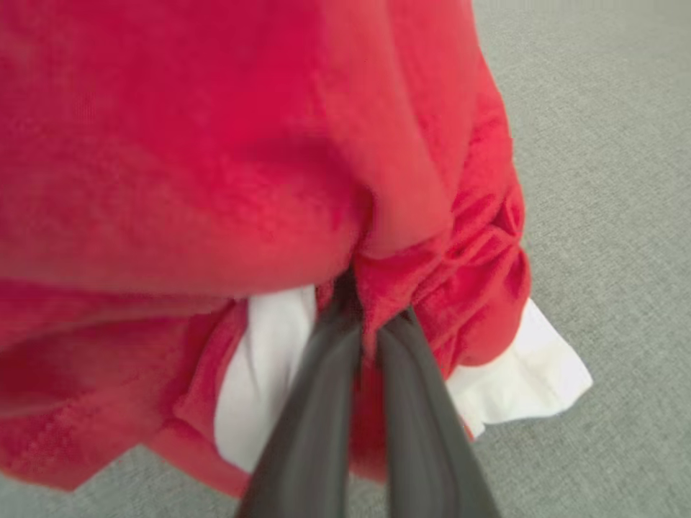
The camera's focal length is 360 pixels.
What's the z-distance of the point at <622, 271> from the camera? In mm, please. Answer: The depth is 166 millimetres.
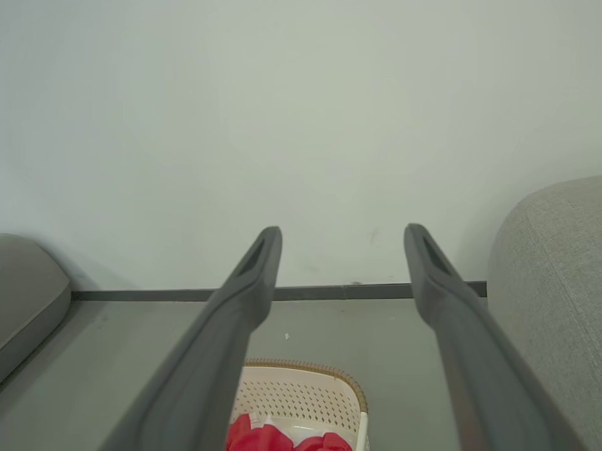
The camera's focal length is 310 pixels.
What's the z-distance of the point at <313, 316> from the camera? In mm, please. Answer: The depth is 776 millimetres.
